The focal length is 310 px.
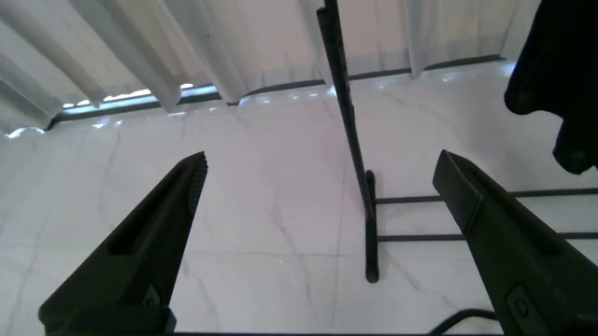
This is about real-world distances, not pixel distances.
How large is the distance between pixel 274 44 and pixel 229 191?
724 mm

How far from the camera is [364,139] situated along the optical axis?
125.6cm

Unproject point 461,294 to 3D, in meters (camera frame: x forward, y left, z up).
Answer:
(0.841, -0.459, -0.353)

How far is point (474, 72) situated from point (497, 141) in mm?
403

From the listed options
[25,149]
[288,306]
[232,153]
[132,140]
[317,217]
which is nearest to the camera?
[288,306]

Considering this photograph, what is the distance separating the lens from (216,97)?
5.576 feet

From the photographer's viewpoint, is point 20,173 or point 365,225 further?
point 20,173

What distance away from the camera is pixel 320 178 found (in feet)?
4.010

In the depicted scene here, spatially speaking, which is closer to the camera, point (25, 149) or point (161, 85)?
point (161, 85)

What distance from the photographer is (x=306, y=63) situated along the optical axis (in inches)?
59.13

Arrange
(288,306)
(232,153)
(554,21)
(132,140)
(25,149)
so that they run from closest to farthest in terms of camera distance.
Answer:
(554,21) → (288,306) → (232,153) → (132,140) → (25,149)

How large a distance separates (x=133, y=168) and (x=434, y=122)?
145.6cm

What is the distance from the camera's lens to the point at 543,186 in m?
0.958

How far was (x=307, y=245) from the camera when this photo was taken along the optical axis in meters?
1.061

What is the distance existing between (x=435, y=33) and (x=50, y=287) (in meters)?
1.956

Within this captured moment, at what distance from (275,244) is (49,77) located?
1.785 m

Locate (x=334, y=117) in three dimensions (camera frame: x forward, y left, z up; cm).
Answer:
(141.0, -17.2, 23.8)

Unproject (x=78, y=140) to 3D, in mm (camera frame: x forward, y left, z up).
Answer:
(1854, 1348, 172)

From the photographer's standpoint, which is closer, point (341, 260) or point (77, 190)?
point (341, 260)

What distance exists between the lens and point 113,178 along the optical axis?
5.111 ft

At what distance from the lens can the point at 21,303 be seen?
1.248 metres

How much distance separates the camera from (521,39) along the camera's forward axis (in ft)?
3.896

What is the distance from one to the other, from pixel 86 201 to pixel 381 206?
4.680 ft
